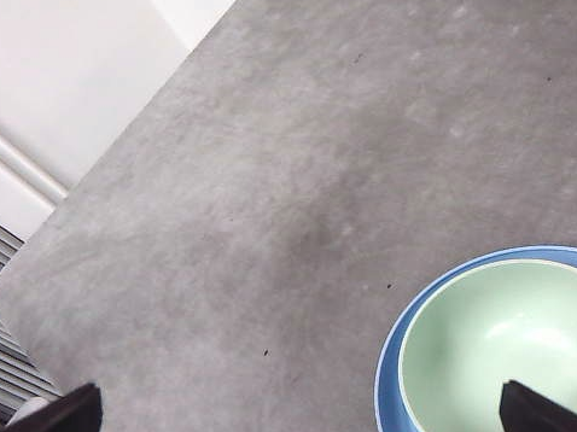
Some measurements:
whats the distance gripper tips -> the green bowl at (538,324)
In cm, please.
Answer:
29.2
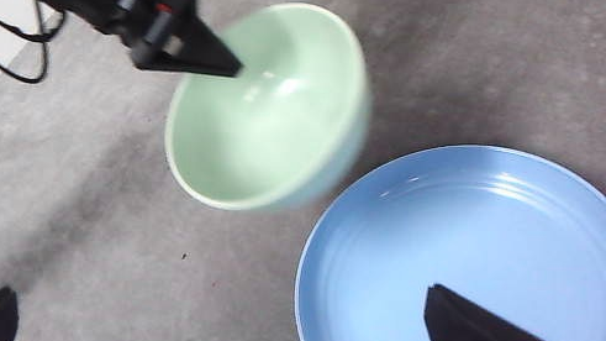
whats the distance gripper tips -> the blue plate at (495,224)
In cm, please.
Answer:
30.2
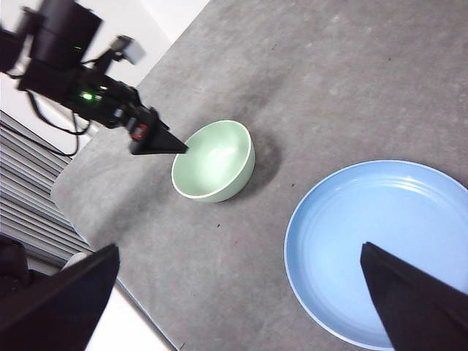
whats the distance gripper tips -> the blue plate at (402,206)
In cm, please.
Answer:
30.3
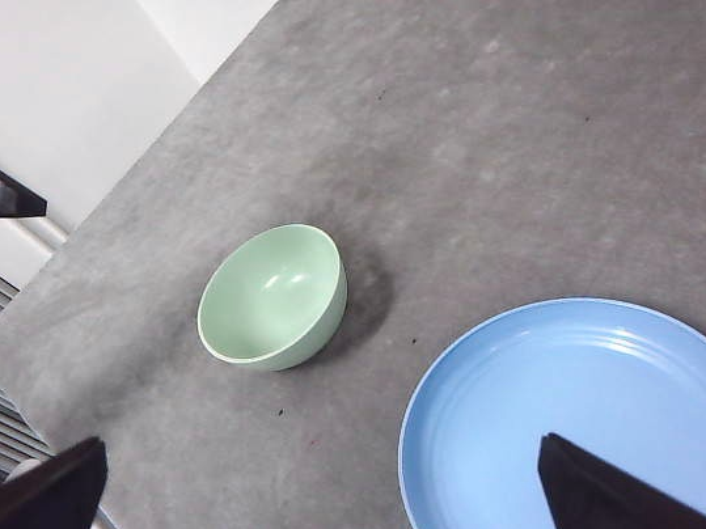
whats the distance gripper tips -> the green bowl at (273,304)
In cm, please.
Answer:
43.7
